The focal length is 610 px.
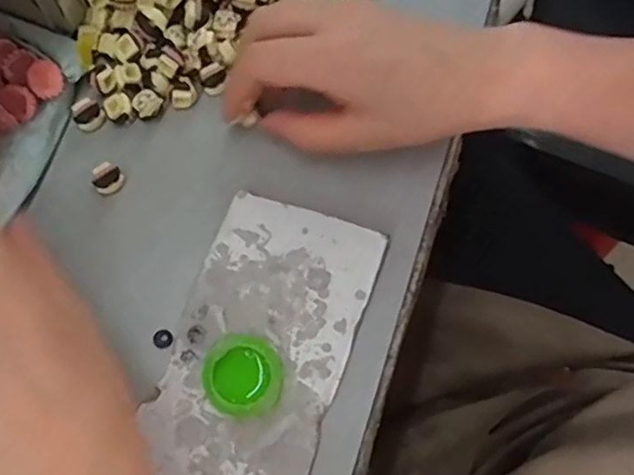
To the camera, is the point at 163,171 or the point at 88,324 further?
the point at 163,171

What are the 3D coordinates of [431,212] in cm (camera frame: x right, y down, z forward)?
(6.4, -1.4, 34.9)

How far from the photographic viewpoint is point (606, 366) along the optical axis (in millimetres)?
473

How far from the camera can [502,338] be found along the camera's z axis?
0.497 m

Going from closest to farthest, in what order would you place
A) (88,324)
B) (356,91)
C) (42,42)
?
(88,324), (356,91), (42,42)

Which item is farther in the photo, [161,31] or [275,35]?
[161,31]

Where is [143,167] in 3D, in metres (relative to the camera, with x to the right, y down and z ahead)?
(-0.098, -0.039, 0.340)

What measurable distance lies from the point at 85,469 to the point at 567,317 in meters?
0.399

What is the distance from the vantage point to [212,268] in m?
0.314

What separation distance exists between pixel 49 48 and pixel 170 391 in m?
0.200

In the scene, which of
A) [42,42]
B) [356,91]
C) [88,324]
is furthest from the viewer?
[42,42]

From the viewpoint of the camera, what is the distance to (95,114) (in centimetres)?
33.4

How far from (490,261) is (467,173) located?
0.073 m

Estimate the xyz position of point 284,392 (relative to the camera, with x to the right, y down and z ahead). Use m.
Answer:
(-0.016, 0.075, 0.298)

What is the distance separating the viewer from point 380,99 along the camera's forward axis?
0.294 m

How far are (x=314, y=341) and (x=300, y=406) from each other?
0.032 meters

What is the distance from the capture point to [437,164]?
348 mm

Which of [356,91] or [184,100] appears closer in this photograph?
[356,91]

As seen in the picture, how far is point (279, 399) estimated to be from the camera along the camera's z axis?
29.7cm

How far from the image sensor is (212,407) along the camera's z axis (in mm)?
296

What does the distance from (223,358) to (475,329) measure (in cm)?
26.8

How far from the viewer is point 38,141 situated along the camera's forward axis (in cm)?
32.6

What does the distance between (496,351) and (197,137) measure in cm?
29.7
